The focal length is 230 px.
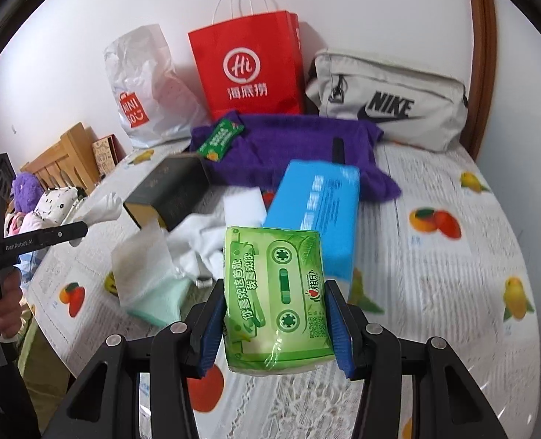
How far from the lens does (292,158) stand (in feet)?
1.25

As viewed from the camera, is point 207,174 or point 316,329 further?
point 207,174

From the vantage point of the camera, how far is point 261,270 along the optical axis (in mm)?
104

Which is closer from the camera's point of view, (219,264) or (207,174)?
(219,264)

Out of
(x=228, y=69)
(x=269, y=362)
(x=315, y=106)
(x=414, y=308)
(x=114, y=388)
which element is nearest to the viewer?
(x=114, y=388)

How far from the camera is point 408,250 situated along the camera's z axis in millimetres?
226

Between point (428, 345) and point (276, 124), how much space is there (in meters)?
0.48

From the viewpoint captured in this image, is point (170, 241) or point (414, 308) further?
point (170, 241)

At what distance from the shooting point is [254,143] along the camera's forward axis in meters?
0.44

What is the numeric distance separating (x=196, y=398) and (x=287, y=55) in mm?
560

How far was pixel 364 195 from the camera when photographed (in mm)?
282

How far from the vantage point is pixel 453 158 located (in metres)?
0.35

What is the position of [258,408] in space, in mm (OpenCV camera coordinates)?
(-11, 157, 139)

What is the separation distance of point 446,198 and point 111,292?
1.606ft

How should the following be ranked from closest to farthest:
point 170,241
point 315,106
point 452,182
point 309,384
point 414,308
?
point 309,384
point 414,308
point 170,241
point 452,182
point 315,106

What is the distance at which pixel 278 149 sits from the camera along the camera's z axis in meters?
0.41

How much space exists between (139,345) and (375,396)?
0.08 metres

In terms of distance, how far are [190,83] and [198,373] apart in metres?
0.70

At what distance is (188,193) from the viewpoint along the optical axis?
0.31 m

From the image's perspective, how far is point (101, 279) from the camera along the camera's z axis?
256 mm

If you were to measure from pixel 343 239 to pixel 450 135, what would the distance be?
401 mm

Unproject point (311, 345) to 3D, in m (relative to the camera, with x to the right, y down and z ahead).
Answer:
(0.017, 0.053, 0.084)

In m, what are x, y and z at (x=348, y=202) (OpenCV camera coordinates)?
(0.076, -0.017, 0.211)
